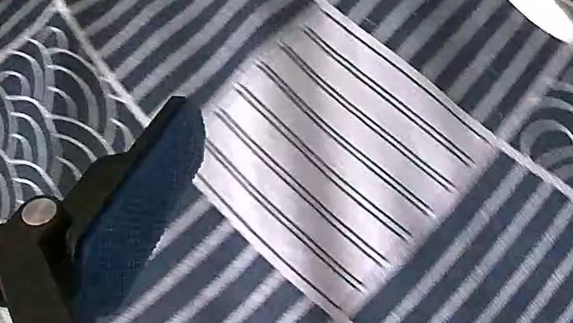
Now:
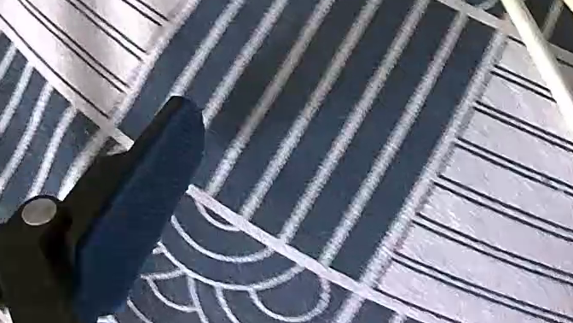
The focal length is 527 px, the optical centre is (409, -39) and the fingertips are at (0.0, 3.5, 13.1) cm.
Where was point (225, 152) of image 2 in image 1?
out of view
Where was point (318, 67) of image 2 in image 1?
[535, 286]
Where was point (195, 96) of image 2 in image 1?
[431, 302]
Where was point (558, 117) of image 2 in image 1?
out of view
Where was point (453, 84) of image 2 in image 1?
out of view
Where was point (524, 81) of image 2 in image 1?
out of view
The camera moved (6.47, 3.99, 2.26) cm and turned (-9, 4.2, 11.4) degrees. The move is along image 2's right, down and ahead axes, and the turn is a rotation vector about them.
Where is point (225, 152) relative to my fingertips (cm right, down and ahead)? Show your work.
Same point in image 1: out of view, so can't triangulate
Estimated depth ≈ 11.1 cm
Right of the camera ≈ -4.3 cm
Down from the camera ≈ 4.4 cm
Offset = (right, down, depth) − fingertips = (-4.3, 4.4, 11.1) − (0.0, 3.5, 13.1) = (-4.3, 0.9, -2.0) cm
Between the fingers? maybe
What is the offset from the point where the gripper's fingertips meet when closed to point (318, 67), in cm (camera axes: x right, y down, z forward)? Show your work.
Same point in image 1: (535, 286)
Lens distortion: too large to triangulate
Estimated depth ≈ 12.1 cm
Right of the camera = (x − centre x) × depth ÷ focal length = (318 − 409) × 12.1 ÷ 527 = -2.1 cm
Down from the camera = (y − centre y) × depth ÷ focal length = (67 − (-39)) × 12.1 ÷ 527 = 2.4 cm
Offset = (right, down, depth) − fingertips = (-2.1, 2.4, 12.1) − (0.0, 3.5, 13.1) = (-2.1, -1.1, -1.0) cm
Between the fingers? maybe
